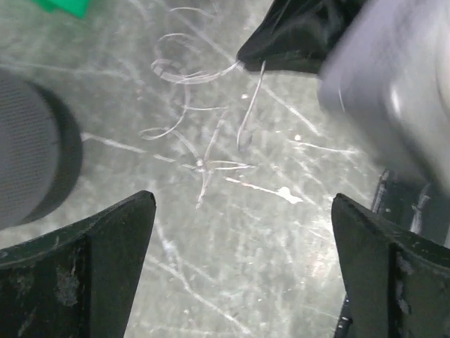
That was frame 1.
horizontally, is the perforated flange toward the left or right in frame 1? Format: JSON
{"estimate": "left"}
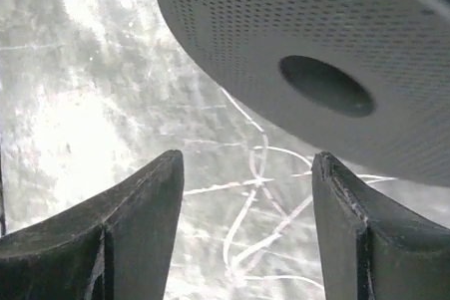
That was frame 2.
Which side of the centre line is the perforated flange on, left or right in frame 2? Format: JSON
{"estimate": "right"}
